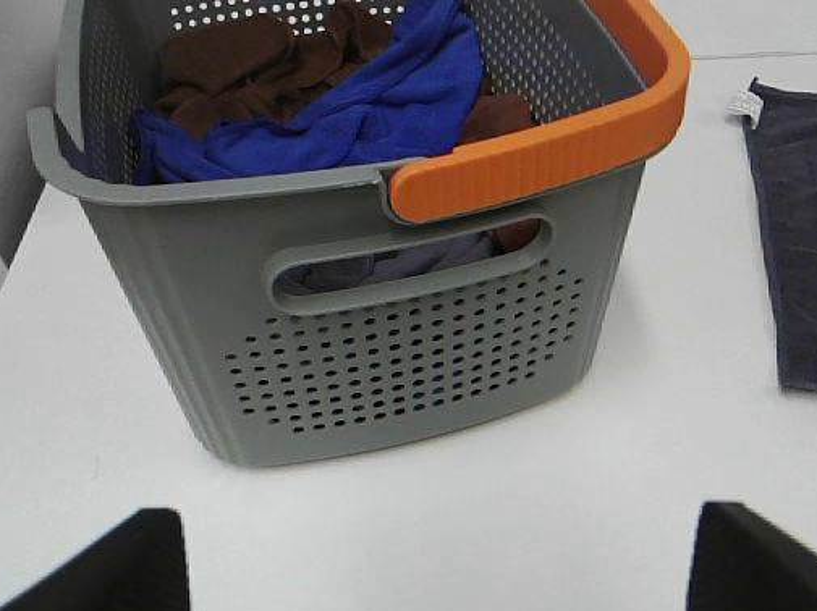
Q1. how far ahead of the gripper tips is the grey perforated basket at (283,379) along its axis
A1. 23.6 centimetres.

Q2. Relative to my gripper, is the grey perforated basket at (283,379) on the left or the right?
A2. Left.

